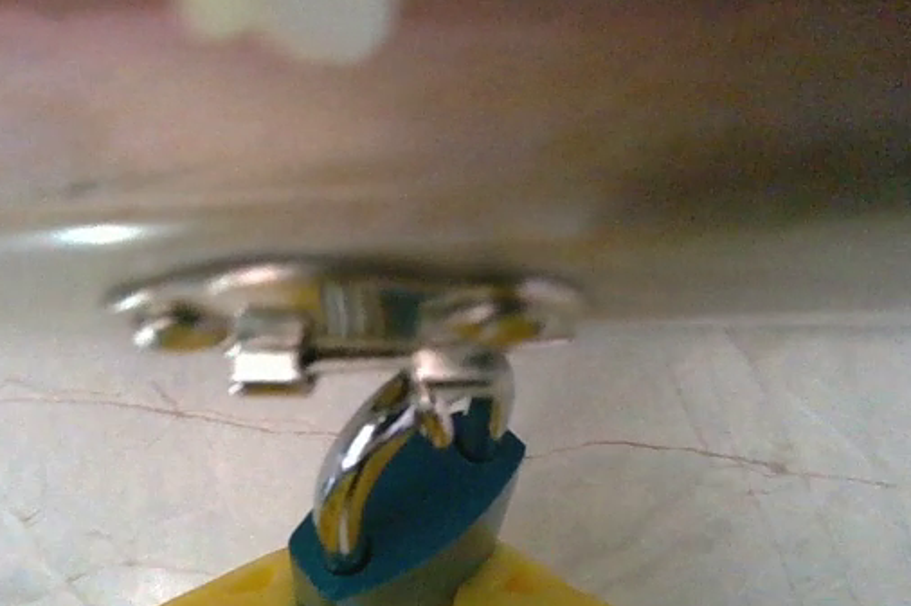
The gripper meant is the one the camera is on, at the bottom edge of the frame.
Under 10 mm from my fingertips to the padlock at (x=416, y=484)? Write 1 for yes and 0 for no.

0

